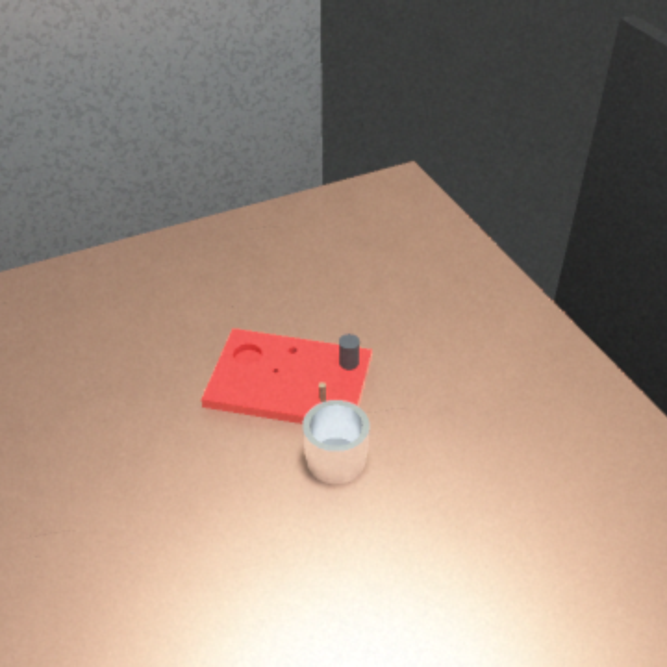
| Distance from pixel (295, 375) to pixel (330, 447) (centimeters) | 11 |
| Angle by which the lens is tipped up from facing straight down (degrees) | 46 |
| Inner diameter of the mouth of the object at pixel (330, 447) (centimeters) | 4 |
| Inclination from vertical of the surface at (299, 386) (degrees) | 90 |
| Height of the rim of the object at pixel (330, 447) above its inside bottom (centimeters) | 4 |
